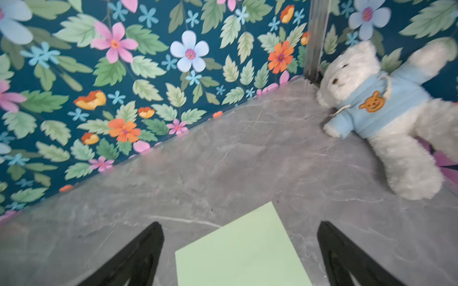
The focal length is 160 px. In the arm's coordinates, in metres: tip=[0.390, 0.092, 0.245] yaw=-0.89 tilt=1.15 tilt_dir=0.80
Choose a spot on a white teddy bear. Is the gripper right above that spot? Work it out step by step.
White teddy bear: at (387, 108)
Where the gripper would land: (270, 261)
Offset right in the image ~ 0.251 m
Offset up in the image ~ 0.216 m
Image right, in the arm's axes = (cos(yaw), sin(yaw)) = (cos(-0.89), sin(-0.89)) = (0.629, -0.777)
Image up, in the arm's axes = (-sin(yaw), cos(yaw)) = (0.777, 0.629)
Move = offset right * image right + offset up * image up = 0.251 * (0.629, -0.777) + 0.216 * (0.777, 0.629) = (0.326, -0.059) m
Goal = tip + move = (0.390, 0.092) + (0.326, -0.059) = (0.716, 0.033) m
Length of the move = sqrt(0.326**2 + (-0.059)**2) = 0.331 m
Lined up (within 0.02 m)? 0.331 >= 0.02, so no
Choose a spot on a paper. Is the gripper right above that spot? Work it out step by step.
Paper: at (247, 254)
Where the gripper would land: (270, 261)
Offset right in the image ~ -0.041 m
Offset up in the image ~ 0.009 m
Image right, in the arm's axes = (cos(yaw), sin(yaw)) = (cos(-0.89), sin(-0.89)) = (0.629, -0.777)
Image up, in the arm's axes = (-sin(yaw), cos(yaw)) = (0.777, 0.629)
Move = offset right * image right + offset up * image up = -0.041 * (0.629, -0.777) + 0.009 * (0.777, 0.629) = (-0.019, 0.038) m
Goal = tip + move = (0.390, 0.092) + (-0.019, 0.038) = (0.371, 0.130) m
Length of the move = sqrt((-0.019)**2 + 0.038**2) = 0.042 m
Lined up (within 0.02 m)? 0.042 >= 0.02, so no
